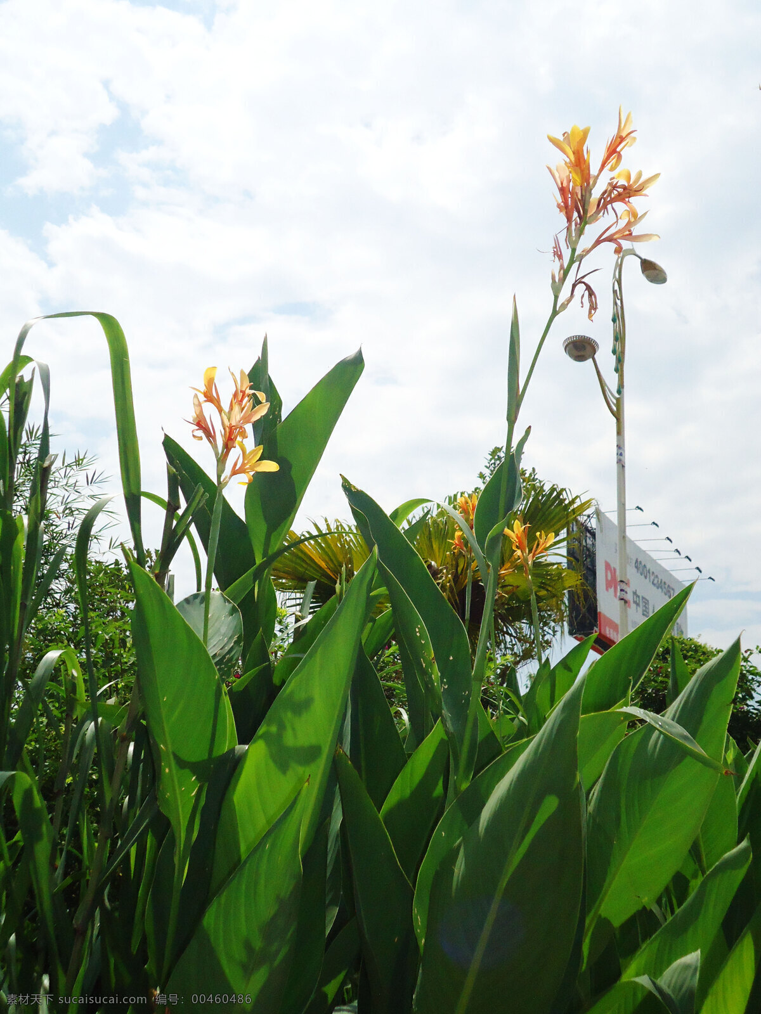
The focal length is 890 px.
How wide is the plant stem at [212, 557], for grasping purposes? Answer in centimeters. 1.1 centimeters.
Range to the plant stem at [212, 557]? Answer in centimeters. 114.9 centimeters.
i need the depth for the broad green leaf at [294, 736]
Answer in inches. 41.1 inches.
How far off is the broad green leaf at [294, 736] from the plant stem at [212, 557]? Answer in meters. 0.258 meters.
